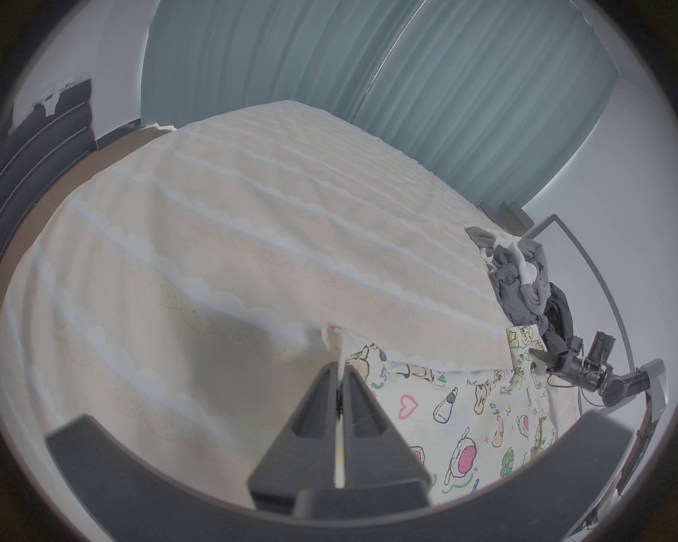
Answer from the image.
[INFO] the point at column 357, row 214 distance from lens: 25.4 centimetres
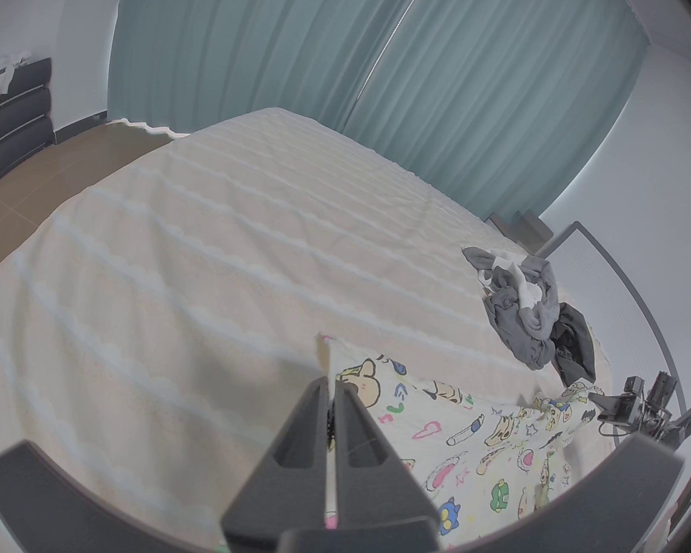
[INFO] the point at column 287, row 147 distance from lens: 50.5 centimetres
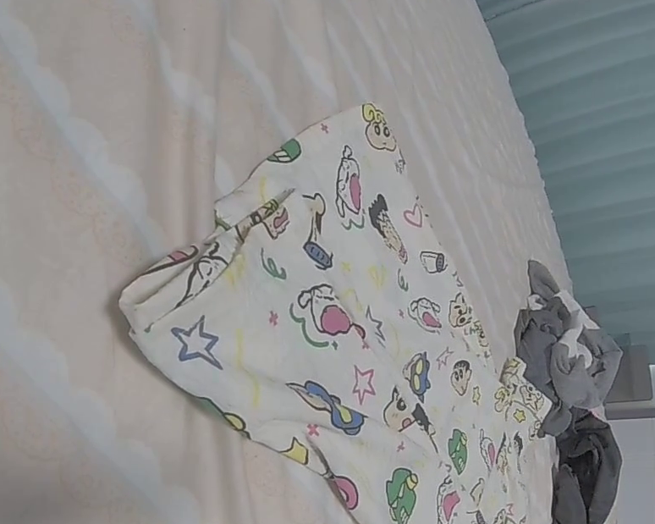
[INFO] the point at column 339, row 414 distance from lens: 22.3 centimetres
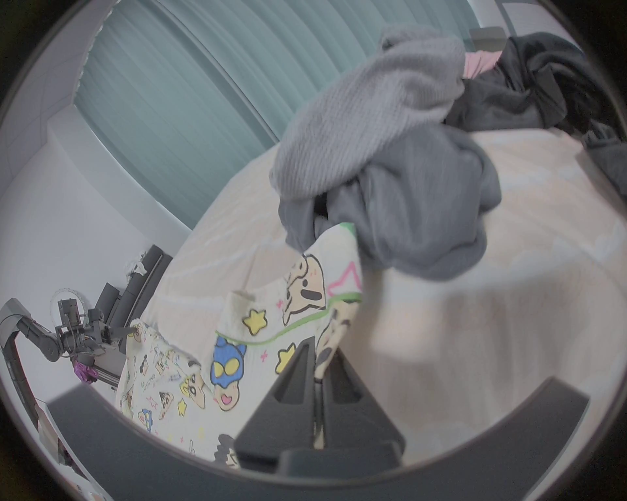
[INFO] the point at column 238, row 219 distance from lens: 34.3 centimetres
